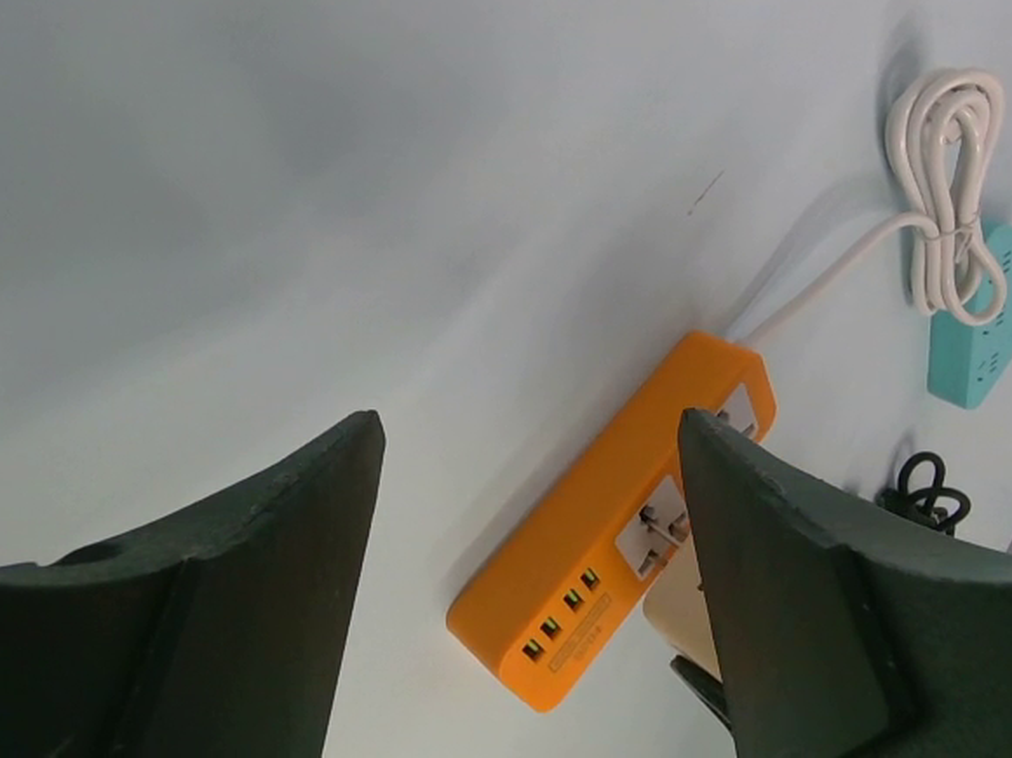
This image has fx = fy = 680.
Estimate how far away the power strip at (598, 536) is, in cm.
25.1
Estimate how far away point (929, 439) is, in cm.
54.1
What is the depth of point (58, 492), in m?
0.15
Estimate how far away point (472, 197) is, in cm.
20.1
